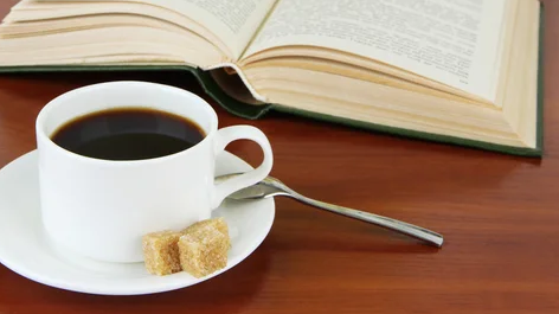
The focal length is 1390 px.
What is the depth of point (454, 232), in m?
0.635
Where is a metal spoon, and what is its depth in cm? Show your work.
Location: (371, 218)
Edges: (217, 178), (442, 239)
Apparent size = sqrt((442 - 217)^2 + (239 - 178)^2) = 233 px
Physical size: about 10.5 cm
Distance from the camera = focal length * physical size / apparent size = 1390 * 10.5 / 233 = 62.6 cm
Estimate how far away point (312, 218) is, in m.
0.640
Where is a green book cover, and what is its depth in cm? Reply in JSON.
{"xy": [261, 111], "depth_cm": 74.0}
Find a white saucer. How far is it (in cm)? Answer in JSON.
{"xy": [65, 271], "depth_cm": 57.6}
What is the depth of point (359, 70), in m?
0.730
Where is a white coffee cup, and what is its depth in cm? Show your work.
Location: (133, 186)
Edges: (40, 198), (265, 139)
Apparent size = sqrt((265 - 40)^2 + (198 - 139)^2) = 233 px
Physical size: about 9.8 cm
Distance from the camera = focal length * physical size / apparent size = 1390 * 9.8 / 233 = 58.5 cm
